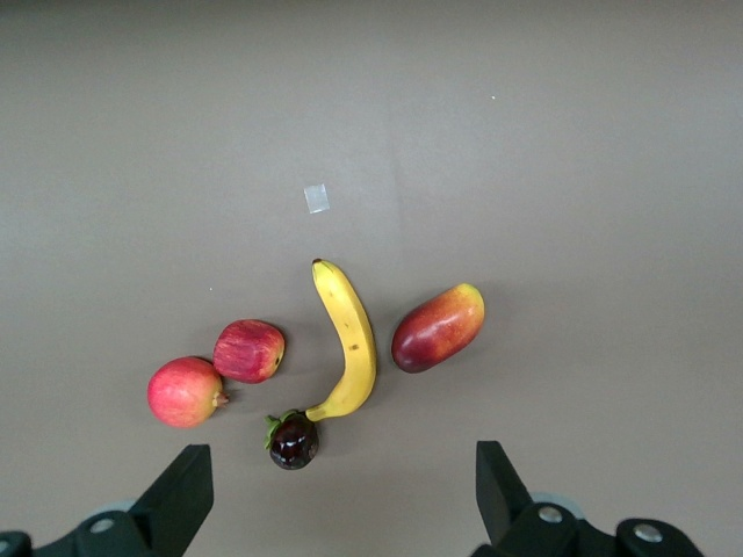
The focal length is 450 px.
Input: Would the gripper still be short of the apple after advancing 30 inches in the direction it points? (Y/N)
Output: N
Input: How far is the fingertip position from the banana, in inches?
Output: ~13.4 inches
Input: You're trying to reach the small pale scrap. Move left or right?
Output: Left
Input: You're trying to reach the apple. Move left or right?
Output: Left
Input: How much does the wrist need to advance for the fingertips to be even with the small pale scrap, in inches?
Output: ~14.6 inches
